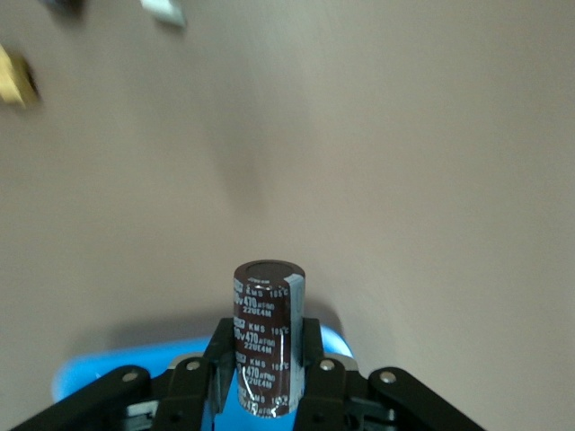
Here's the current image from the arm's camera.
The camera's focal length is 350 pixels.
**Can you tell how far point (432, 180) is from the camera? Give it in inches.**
Depth: 11.6 in.

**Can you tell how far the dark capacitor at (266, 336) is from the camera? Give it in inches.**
Depth: 5.4 in.

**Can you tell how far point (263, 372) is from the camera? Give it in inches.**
Depth: 5.5 in.

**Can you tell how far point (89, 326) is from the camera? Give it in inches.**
Depth: 12.8 in.

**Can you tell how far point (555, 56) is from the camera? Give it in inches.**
Depth: 10.9 in.

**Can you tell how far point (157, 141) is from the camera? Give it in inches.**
Depth: 11.7 in.

